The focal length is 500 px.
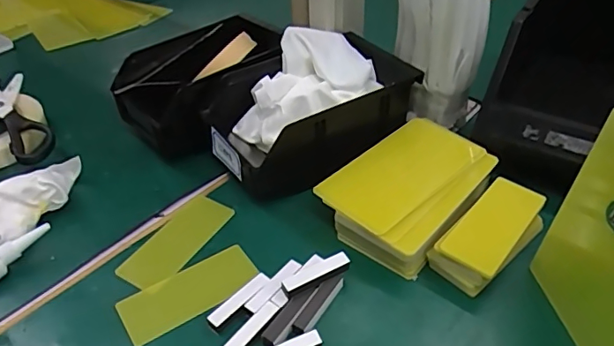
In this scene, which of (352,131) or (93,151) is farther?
(93,151)

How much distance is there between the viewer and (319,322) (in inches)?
13.31

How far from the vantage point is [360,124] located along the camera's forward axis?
0.432 metres

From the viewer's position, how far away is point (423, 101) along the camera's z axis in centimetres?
48.7

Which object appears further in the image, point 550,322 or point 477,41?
point 477,41

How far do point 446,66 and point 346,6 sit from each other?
0.127 metres

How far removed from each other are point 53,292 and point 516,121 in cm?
39.0

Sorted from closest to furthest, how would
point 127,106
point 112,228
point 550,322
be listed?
point 550,322
point 112,228
point 127,106

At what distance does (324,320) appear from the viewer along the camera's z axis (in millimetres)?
339

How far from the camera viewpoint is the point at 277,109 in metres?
0.453

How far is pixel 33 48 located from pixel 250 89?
511 millimetres

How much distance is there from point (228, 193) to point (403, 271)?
0.544 feet

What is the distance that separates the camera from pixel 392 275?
37.2 centimetres

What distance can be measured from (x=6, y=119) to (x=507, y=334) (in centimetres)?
52.1

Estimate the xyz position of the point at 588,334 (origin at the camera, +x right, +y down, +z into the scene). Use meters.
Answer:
(0.181, 0.104, 0.322)

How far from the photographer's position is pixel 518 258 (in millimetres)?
384

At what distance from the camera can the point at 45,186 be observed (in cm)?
41.6

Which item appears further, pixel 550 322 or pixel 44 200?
pixel 44 200

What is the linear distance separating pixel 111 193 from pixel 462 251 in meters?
0.313

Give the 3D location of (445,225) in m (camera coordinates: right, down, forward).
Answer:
(0.104, 0.039, 0.374)

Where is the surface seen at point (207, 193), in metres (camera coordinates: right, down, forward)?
(-0.089, 0.019, 0.448)

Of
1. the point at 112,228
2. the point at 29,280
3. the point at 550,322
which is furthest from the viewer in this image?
the point at 112,228

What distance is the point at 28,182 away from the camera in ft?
1.354
